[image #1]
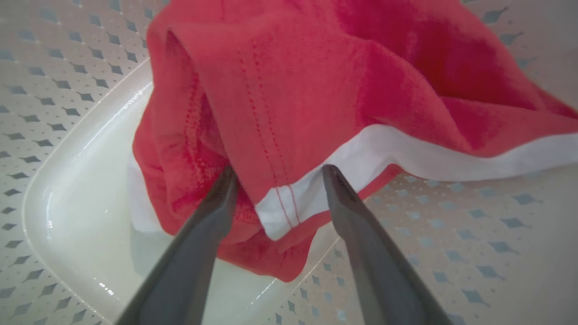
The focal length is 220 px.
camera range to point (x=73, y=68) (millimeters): 125
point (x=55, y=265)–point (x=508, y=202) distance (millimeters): 263
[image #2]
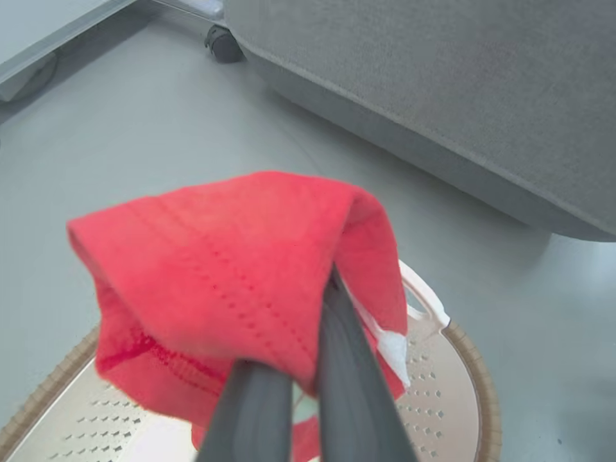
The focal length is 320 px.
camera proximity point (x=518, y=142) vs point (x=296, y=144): point (x=518, y=142)
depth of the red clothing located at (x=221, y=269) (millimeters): 68
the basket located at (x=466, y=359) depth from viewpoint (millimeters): 201
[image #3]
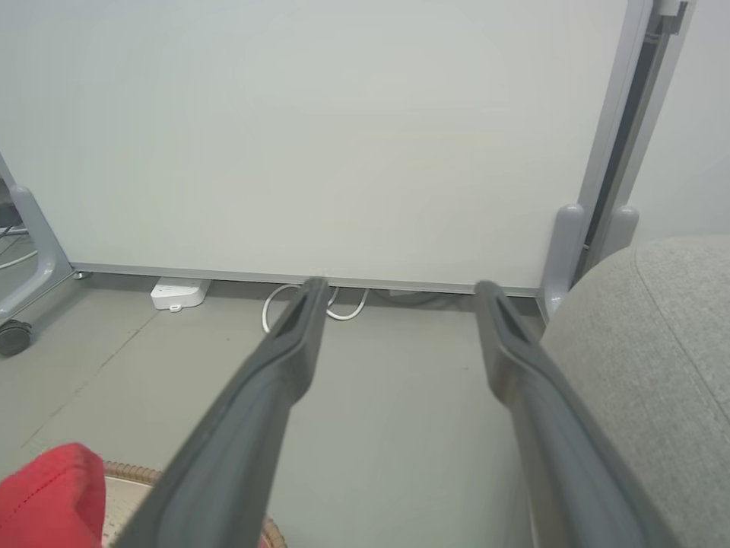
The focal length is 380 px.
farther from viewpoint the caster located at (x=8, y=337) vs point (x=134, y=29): caster located at (x=8, y=337)
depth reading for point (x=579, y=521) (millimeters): 50
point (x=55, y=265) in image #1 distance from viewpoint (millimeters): 140
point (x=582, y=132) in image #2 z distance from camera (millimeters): 240
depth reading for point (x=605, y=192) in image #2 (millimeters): 264
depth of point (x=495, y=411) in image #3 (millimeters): 533
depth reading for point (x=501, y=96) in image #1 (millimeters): 94
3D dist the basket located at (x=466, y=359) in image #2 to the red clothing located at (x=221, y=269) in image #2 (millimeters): 195
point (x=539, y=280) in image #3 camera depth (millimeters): 623
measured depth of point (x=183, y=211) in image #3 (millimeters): 676
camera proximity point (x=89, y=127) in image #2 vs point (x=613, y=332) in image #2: point (x=613, y=332) in image #2
